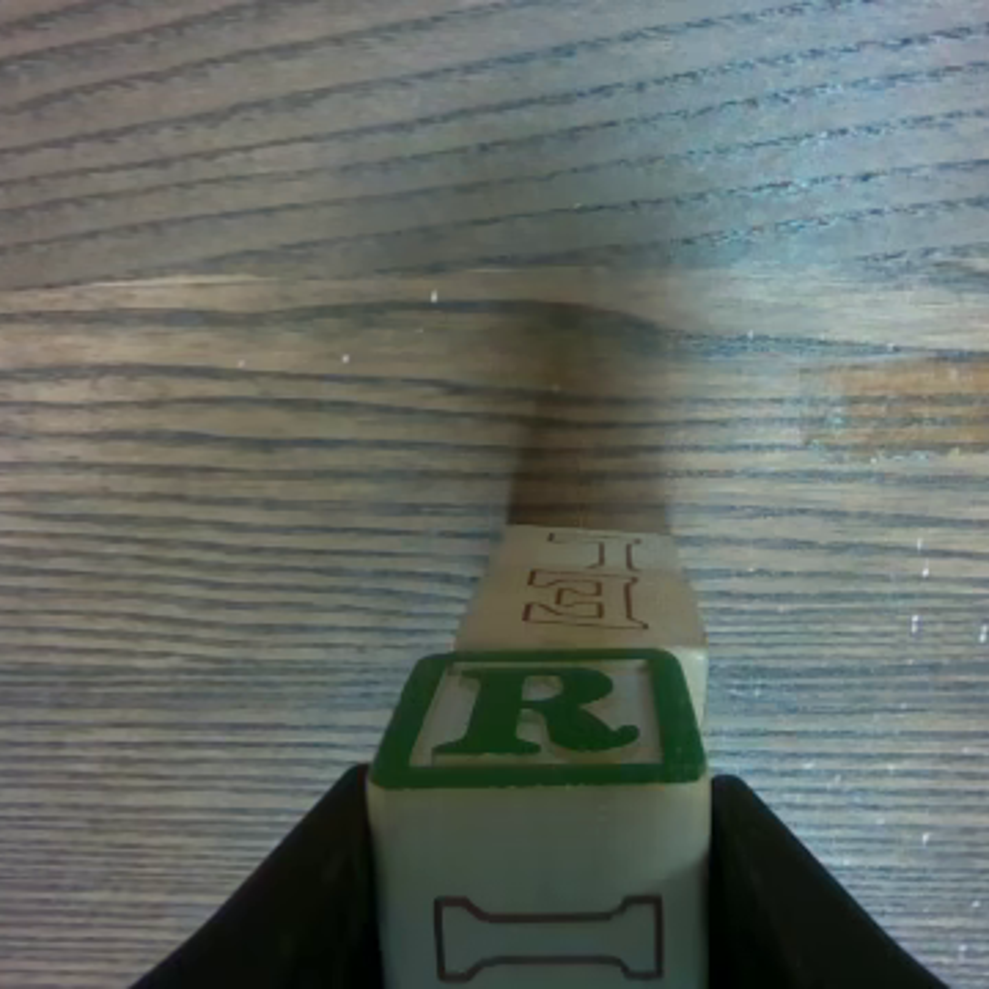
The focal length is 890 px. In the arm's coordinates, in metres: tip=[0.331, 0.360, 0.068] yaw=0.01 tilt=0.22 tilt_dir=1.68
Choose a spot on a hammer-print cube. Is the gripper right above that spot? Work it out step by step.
Hammer-print cube: pixel (537, 773)
Going straight down, the gripper lands at: (567, 818)
Offset right in the image ≈ -0.003 m
Offset up in the image ≈ 0.013 m
Image right, in the arm's axes = (cos(yaw), sin(yaw)) = (cos(0.01), sin(0.01)) = (1.000, 0.010)
Image up, in the arm's axes = (-sin(yaw), cos(yaw)) = (-0.010, 1.000)
Move = offset right * image right + offset up * image up = -0.003 * (1.000, 0.010) + 0.013 * (-0.010, 1.000) = (-0.003, 0.013) m
Goal = tip + move = (0.331, 0.360) + (-0.003, 0.013) = (0.328, 0.373) m
Length of the move = sqrt((-0.003)^2 + 0.013^2) = 0.013 m
Lined up (within 0.02 m)? 0.013 < 0.02, so yes
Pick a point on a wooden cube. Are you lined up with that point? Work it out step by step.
Wooden cube: pixel (586, 589)
Going straight down, the gripper lands at: (567, 818)
Offset right in the image ≈ 0.001 m
Offset up in the image ≈ 0.015 m
Image right, in the arm's axes = (cos(yaw), sin(yaw)) = (cos(0.01), sin(0.01)) = (1.000, 0.010)
Image up, in the arm's axes = (-sin(yaw), cos(yaw)) = (-0.010, 1.000)
Move = offset right * image right + offset up * image up = 0.001 * (1.000, 0.010) + 0.015 * (-0.010, 1.000) = (0.001, 0.015) m
Goal = tip + move = (0.331, 0.360) + (0.001, 0.015) = (0.332, 0.375) m
Length of the move = sqrt(0.001^2 + 0.015^2) = 0.015 m
Lined up (within 0.02 m)? 0.015 < 0.02, so yes
